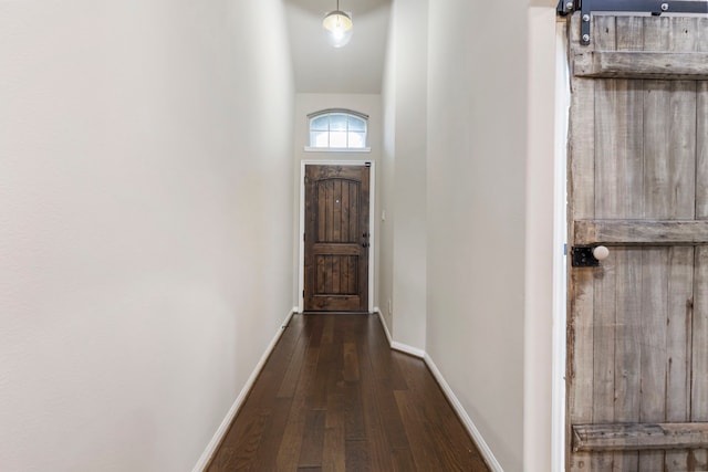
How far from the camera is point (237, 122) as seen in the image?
2252 millimetres

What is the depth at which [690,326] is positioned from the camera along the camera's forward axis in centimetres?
141

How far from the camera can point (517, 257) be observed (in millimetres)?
1501

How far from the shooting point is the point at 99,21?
3.09 feet

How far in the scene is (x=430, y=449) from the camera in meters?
1.84

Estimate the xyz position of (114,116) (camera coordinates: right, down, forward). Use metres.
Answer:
(-0.71, -0.36, 1.01)

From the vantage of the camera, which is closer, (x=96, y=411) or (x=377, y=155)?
(x=96, y=411)

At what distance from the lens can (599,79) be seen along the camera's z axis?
4.64ft

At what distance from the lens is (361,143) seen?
498cm

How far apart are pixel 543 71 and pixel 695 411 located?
1.54 meters

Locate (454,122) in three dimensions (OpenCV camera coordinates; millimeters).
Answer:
(695, -791, 2359)

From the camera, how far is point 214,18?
6.02 ft

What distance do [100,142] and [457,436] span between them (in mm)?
2185

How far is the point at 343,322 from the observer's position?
4316mm

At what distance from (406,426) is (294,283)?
3.02 metres

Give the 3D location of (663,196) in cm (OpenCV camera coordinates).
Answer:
(128, -16, 140)

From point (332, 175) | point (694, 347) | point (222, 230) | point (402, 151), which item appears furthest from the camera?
point (332, 175)

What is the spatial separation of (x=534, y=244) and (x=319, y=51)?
4.01 m

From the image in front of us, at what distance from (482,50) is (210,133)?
154cm

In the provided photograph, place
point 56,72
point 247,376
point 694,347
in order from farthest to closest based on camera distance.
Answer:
point 247,376 → point 694,347 → point 56,72

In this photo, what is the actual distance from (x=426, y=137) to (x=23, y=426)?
3071 mm

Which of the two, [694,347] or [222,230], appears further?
[222,230]
